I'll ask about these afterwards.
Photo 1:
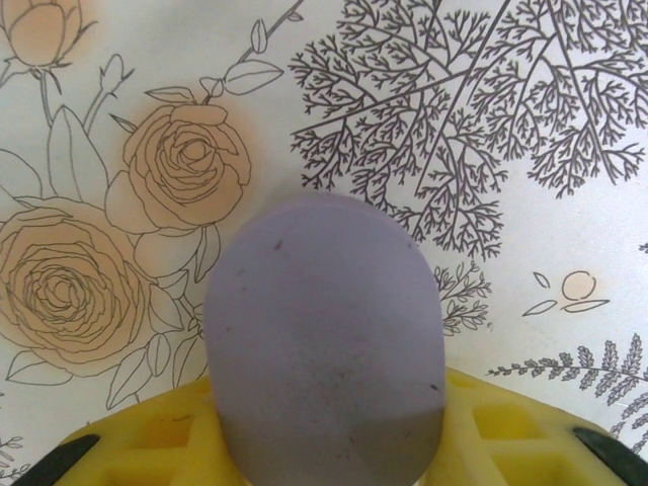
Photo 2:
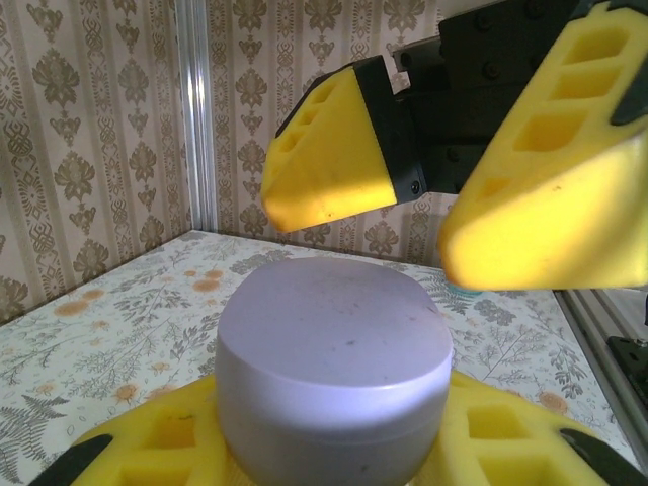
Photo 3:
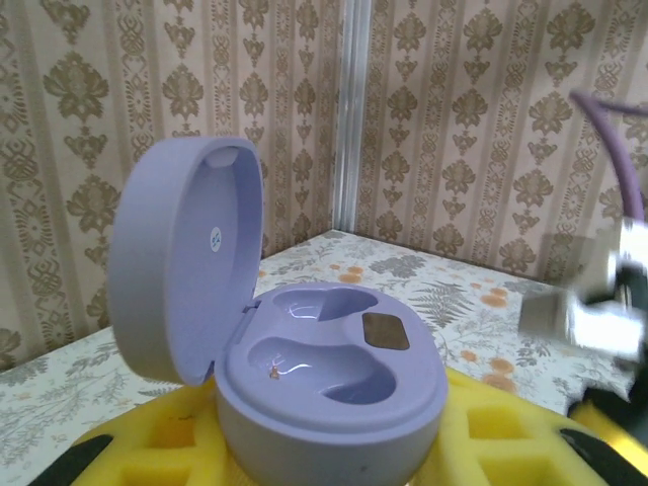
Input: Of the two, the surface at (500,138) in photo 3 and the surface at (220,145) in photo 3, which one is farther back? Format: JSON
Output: {"value": "surface at (500,138) in photo 3"}
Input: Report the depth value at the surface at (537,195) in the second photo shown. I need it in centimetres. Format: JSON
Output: {"value_cm": 6.7}
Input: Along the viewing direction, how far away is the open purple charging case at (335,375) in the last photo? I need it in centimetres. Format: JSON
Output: {"value_cm": 7.0}
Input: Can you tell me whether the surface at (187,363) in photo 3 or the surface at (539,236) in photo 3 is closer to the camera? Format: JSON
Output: {"value": "surface at (187,363) in photo 3"}
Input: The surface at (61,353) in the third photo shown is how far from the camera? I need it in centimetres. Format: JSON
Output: {"value_cm": 45.7}
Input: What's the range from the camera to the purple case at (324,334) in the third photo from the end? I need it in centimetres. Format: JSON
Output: {"value_cm": 6.4}
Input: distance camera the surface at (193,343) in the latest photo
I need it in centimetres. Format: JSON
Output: {"value_cm": 6.7}
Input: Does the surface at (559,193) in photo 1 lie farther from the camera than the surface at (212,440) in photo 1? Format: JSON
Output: {"value": true}
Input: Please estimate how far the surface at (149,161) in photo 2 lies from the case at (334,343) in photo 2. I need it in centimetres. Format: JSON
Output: {"value_cm": 76.1}
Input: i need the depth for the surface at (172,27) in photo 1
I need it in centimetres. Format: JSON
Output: {"value_cm": 7.8}
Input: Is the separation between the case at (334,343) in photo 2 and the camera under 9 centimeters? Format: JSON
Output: {"value": true}
